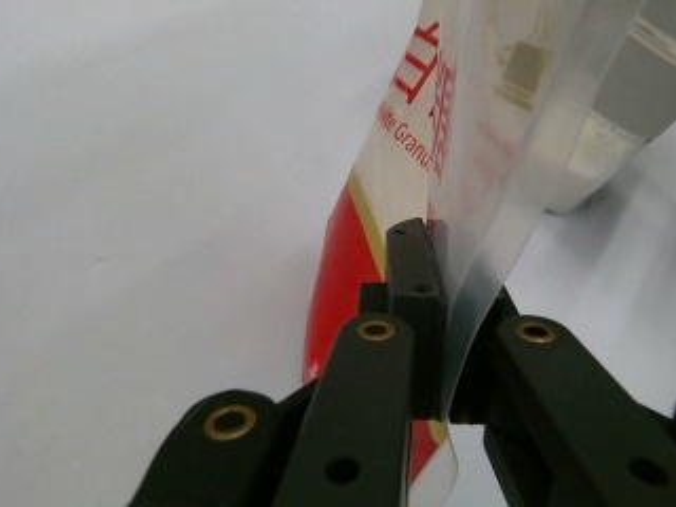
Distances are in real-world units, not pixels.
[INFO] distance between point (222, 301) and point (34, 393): 6.7 cm
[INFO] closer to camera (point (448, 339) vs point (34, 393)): point (448, 339)
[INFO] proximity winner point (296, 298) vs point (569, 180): point (296, 298)
